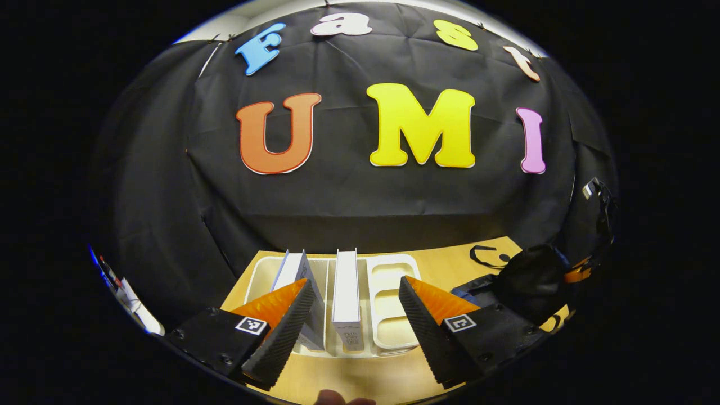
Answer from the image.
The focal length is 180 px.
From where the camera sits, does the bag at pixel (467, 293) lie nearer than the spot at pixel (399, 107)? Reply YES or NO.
YES
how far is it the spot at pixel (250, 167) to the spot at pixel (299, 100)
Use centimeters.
27
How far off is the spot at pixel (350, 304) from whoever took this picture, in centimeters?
16
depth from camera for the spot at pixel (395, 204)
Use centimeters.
53
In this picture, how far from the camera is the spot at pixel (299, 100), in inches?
16
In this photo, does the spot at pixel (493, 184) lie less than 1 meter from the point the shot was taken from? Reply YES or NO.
YES
